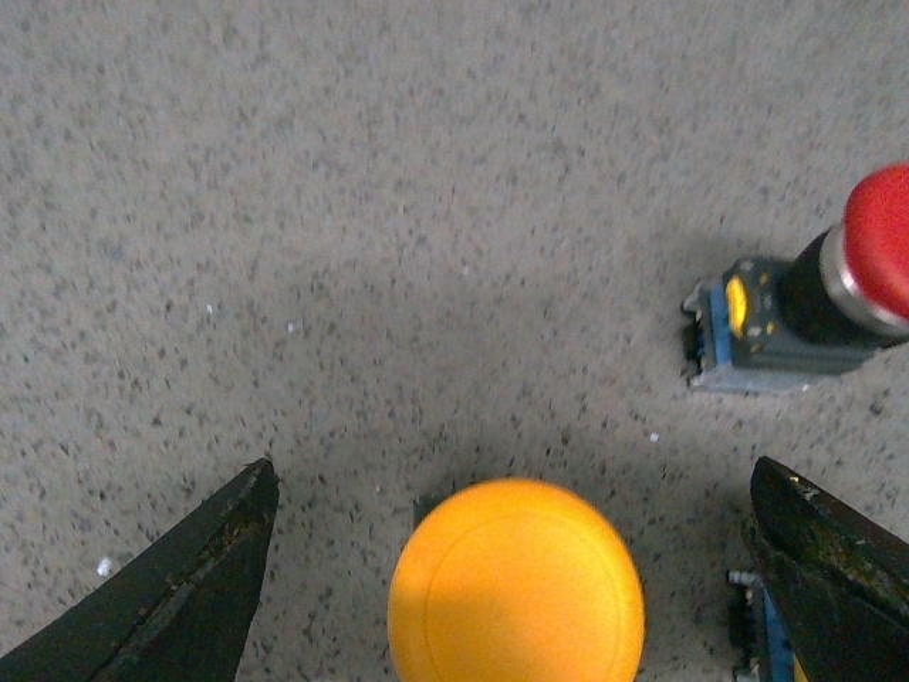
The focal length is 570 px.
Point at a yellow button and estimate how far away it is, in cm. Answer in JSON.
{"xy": [516, 586], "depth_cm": 8.2}
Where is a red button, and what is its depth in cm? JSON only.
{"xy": [875, 220], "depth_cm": 12.0}
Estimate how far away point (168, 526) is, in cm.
14.6
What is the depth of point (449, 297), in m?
0.175
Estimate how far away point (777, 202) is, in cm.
19.9
